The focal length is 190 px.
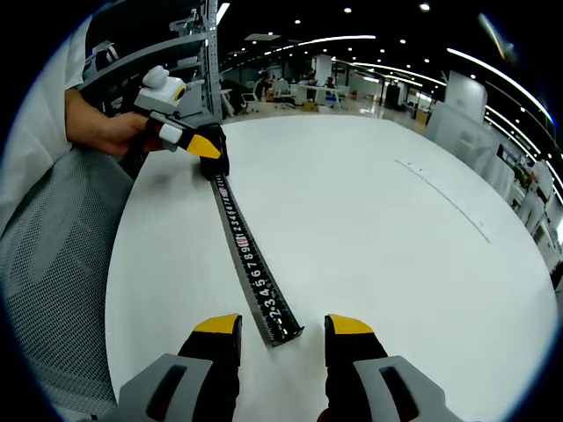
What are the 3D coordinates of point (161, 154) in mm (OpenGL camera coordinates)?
(-337, 189, -406)

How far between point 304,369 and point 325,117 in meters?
0.762

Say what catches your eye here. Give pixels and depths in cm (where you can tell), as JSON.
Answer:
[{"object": "white table", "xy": [396, 272], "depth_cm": 16.8}, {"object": "grey mesh chair", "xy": [54, 264]}, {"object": "tape measure", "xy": [219, 161], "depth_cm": 26.8}, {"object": "blade", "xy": [247, 253], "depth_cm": 17.1}]

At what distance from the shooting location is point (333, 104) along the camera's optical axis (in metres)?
3.870

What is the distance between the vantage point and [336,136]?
45.1 centimetres

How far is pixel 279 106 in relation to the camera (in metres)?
4.012

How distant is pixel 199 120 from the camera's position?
92.7cm

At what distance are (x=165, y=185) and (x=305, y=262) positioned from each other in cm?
28.1

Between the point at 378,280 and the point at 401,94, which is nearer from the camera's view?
the point at 378,280

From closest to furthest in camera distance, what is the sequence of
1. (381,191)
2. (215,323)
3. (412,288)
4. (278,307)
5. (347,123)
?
(215,323) → (278,307) → (412,288) → (381,191) → (347,123)

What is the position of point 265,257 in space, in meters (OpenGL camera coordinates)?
(-0.019, -0.034, -0.183)

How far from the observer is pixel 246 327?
13.3 centimetres

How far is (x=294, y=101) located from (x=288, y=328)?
198.24 inches

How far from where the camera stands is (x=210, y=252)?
0.607ft

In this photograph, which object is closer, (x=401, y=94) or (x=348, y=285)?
(x=348, y=285)

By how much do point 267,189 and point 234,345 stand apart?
22.0 cm

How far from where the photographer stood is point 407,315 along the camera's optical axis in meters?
0.134

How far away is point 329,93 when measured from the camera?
387.1 centimetres
